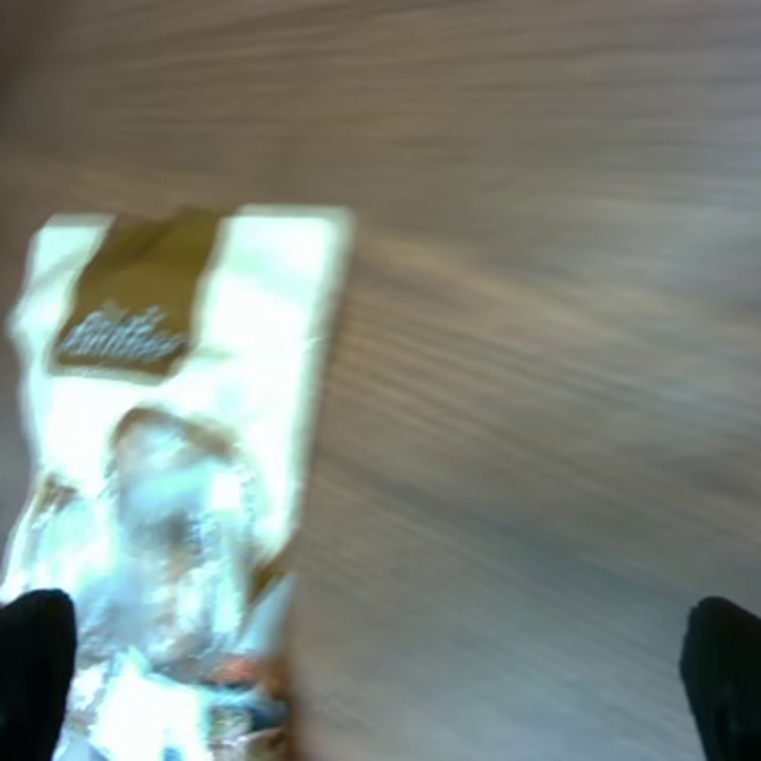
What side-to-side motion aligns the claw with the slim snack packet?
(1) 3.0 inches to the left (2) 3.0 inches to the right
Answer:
1
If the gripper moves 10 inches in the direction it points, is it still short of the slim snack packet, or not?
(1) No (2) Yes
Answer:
1
